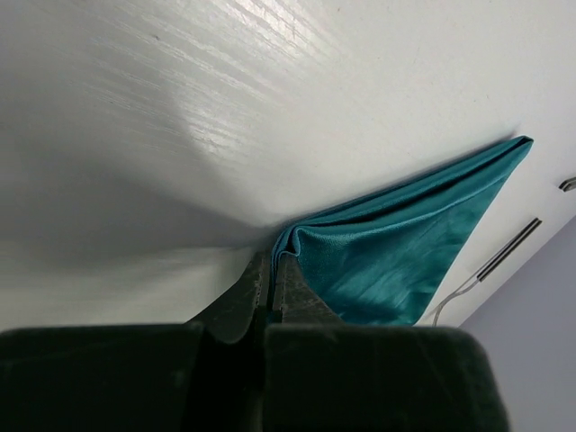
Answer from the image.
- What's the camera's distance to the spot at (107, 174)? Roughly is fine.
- Around 10 cm.
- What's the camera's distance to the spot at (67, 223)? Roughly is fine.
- Around 10 cm.
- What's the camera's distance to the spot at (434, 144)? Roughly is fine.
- Around 19 cm.
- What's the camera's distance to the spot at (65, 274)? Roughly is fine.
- Around 11 cm.
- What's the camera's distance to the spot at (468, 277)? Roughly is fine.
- Around 48 cm.
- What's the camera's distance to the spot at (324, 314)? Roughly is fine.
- Around 8 cm.
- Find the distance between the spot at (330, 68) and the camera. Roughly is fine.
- Around 12 cm.
